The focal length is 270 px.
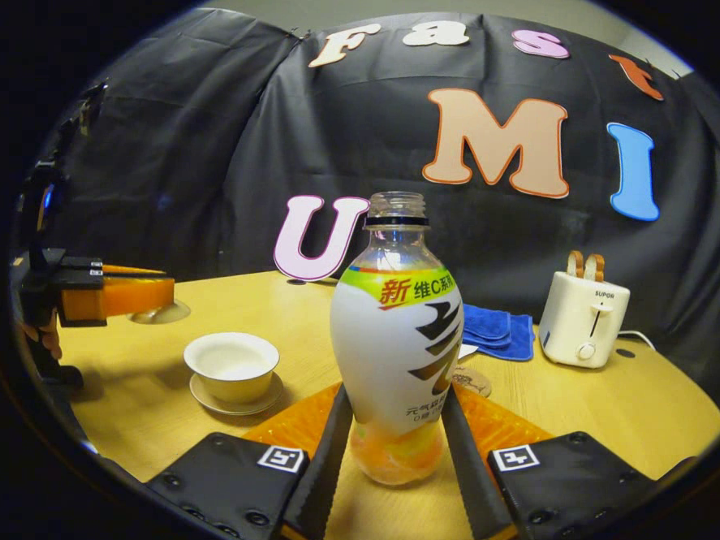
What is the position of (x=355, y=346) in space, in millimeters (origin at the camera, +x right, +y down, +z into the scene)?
(-2, 34, 100)

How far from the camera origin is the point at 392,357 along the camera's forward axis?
0.310ft

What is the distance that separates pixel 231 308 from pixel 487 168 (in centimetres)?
76.1

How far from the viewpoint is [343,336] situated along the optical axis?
0.337 feet

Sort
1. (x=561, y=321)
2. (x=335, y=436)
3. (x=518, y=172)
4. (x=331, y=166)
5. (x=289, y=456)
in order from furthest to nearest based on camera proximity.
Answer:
1. (x=331, y=166)
2. (x=518, y=172)
3. (x=561, y=321)
4. (x=335, y=436)
5. (x=289, y=456)

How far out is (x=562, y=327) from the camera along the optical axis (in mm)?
325

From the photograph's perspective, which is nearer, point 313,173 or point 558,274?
point 558,274

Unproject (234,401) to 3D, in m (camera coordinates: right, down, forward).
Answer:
(-0.129, 0.143, 0.205)

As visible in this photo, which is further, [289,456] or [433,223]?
[433,223]

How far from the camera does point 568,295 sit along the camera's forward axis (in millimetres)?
324

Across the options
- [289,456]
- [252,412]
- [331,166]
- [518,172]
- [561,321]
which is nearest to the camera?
[289,456]

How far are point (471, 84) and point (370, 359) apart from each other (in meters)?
0.85

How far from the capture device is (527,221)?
551 mm

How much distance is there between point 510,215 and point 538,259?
15.0cm

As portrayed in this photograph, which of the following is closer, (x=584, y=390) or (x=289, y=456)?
(x=289, y=456)

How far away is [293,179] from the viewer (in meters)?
0.89

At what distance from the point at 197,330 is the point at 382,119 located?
788 mm

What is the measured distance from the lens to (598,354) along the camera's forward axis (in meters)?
0.27

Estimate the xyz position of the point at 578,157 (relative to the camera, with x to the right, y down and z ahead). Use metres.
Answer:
(0.541, -0.339, 0.431)

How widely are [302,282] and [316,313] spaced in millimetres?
304

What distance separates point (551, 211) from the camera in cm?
50.9

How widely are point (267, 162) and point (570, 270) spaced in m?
1.06

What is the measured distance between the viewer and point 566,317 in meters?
0.32
